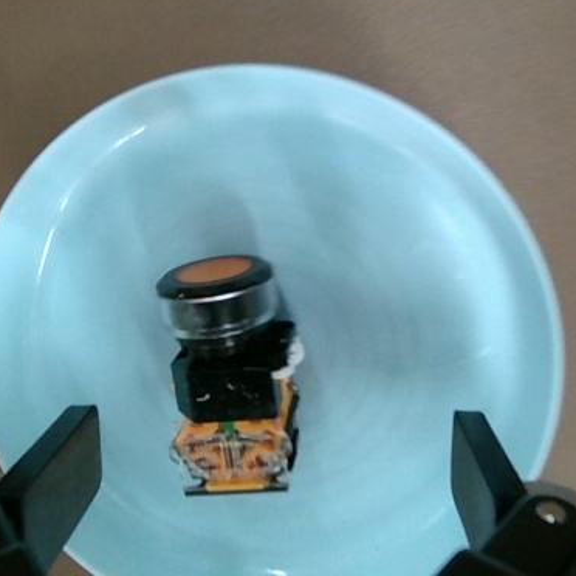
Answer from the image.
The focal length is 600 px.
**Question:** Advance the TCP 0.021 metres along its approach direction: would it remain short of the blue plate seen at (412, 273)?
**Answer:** yes

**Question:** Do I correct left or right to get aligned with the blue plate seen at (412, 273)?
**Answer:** right

